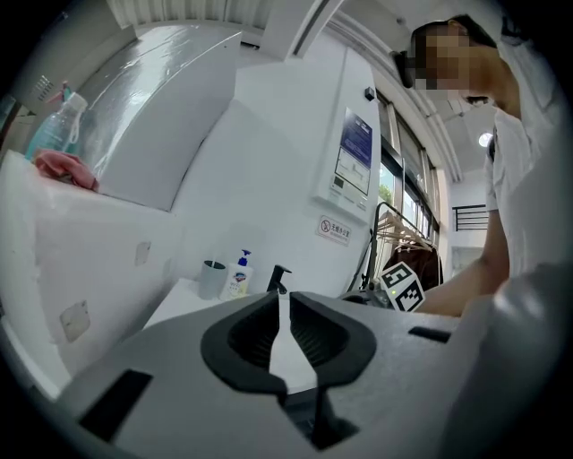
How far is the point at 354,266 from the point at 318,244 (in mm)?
339

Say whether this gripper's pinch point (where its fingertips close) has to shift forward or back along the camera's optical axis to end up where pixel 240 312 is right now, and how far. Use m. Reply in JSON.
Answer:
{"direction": "back", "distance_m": 0.035}

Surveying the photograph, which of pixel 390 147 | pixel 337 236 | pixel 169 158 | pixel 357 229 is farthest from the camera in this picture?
pixel 390 147

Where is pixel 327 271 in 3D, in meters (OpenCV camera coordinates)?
(0.246, 0.251, 0.736)

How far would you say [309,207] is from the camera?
0.697m

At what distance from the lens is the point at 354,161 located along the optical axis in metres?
0.781

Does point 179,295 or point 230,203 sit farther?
point 230,203

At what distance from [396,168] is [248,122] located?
2.155 meters

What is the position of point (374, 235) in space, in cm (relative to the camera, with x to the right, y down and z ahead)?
(58.1, 5.0, 77.4)

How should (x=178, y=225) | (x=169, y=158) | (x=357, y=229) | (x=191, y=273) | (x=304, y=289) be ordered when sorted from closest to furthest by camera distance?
(x=169, y=158)
(x=178, y=225)
(x=191, y=273)
(x=304, y=289)
(x=357, y=229)

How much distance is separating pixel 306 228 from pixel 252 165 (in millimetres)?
405

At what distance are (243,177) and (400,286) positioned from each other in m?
0.643

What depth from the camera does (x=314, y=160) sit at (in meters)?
0.714

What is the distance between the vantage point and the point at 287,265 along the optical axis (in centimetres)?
65.0

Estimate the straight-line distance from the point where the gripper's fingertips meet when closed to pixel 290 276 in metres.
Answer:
0.578

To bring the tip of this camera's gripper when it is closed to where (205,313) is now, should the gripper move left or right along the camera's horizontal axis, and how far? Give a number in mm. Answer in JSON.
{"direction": "left", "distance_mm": 59}

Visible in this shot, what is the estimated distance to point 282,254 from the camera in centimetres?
64.0

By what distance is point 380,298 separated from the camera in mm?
208

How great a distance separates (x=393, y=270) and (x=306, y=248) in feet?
1.568

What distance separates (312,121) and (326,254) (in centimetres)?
82.4

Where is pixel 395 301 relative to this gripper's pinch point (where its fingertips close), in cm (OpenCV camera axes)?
(17.9, 7.2, 6.3)

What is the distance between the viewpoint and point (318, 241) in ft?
2.346

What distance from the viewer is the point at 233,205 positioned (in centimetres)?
56.1

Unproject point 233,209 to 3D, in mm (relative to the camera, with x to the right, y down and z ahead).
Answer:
(-220, -79, 561)

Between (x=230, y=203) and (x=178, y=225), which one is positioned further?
(x=230, y=203)

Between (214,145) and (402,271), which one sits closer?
(402,271)

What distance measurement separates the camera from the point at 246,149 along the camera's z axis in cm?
57.9
